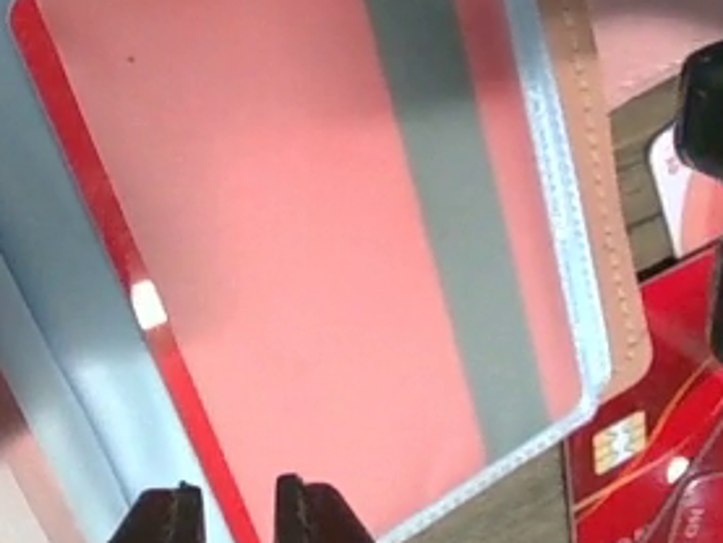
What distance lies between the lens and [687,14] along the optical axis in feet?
0.484

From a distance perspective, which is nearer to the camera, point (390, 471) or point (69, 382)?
point (69, 382)

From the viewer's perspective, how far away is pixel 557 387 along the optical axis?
0.148 meters

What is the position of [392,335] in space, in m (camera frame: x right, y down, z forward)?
(0.003, 0.008, 0.128)

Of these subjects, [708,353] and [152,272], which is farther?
[708,353]

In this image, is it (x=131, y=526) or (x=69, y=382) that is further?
(x=69, y=382)

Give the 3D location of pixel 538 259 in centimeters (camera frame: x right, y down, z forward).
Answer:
(2.3, -0.2, 13.8)

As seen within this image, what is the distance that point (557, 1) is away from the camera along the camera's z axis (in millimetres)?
133

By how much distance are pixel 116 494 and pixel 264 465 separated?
19mm

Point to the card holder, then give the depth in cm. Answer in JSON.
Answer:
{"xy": [565, 61], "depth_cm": 13.5}

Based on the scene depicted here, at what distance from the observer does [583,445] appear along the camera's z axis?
172 mm

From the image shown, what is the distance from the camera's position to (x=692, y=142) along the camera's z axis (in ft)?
0.412

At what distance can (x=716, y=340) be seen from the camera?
0.340 feet

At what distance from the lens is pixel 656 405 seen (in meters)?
0.179

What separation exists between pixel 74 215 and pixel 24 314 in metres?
0.012

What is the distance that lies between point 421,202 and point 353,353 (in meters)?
0.020

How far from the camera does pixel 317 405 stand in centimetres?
12.5
